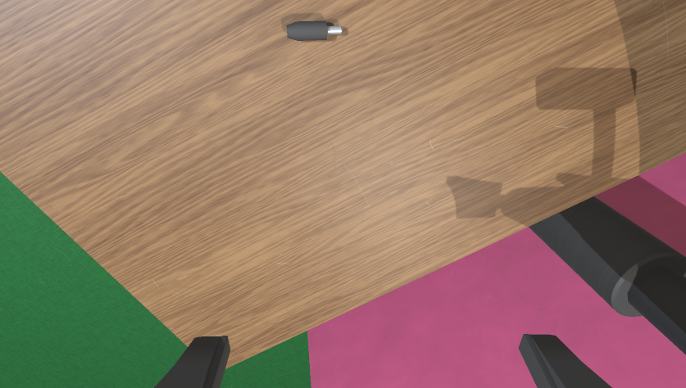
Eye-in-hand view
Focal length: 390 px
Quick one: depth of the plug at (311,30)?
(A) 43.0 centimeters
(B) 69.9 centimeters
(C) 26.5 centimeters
(C) 26.5 centimeters

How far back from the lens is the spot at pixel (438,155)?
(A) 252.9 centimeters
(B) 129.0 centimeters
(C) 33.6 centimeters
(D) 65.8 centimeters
(C) 33.6 centimeters

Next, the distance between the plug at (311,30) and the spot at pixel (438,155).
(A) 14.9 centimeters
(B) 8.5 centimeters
(A) 14.9 centimeters

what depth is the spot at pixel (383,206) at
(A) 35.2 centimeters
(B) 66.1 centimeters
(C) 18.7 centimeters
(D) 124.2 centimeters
(A) 35.2 centimeters

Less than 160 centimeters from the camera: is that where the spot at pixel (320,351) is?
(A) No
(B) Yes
(B) Yes

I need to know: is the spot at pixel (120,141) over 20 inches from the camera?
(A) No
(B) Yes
(A) No

